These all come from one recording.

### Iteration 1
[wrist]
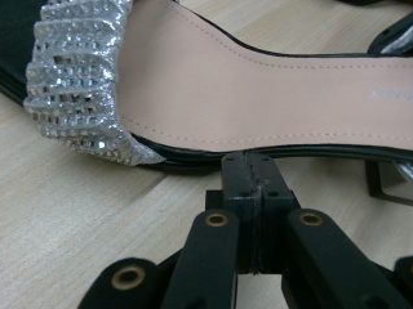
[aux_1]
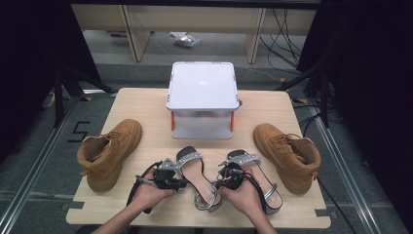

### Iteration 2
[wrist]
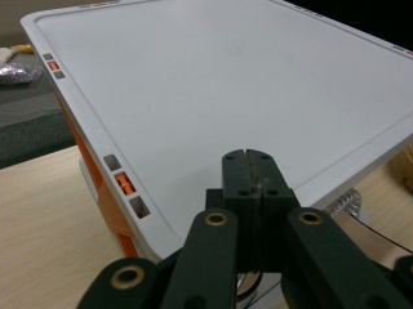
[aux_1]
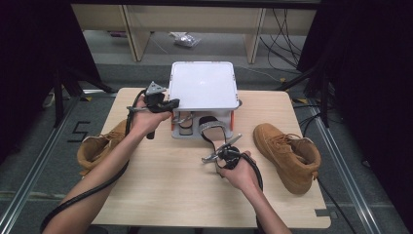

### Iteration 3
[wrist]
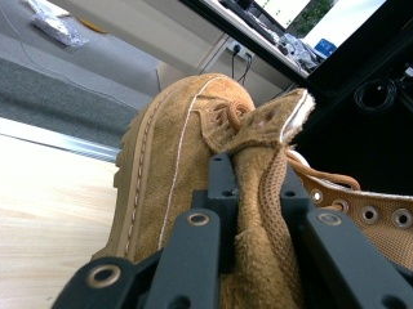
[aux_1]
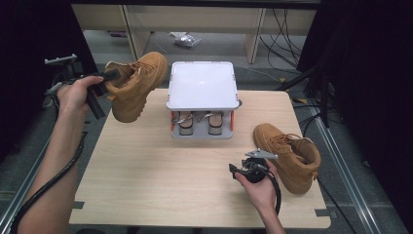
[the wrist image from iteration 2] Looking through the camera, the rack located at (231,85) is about 17.0 cm away.
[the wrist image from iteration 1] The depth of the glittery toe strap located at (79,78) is 8.9 cm.
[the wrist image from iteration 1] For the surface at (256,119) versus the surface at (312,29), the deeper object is the surface at (312,29).
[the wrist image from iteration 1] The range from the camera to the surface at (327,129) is 10.6 cm.
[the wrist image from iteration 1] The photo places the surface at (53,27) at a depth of 9.0 cm.
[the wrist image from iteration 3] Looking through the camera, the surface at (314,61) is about 185.0 cm away.
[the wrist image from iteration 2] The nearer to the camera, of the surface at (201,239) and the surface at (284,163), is the surface at (201,239).
